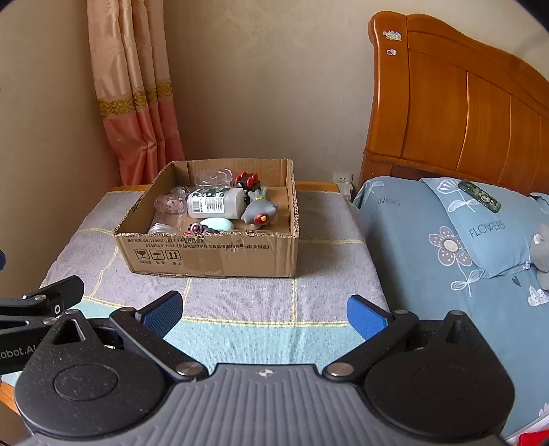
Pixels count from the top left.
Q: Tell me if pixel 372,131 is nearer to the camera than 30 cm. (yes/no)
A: no
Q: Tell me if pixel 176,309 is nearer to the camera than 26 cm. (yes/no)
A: yes
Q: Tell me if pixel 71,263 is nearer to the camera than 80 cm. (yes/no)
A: yes
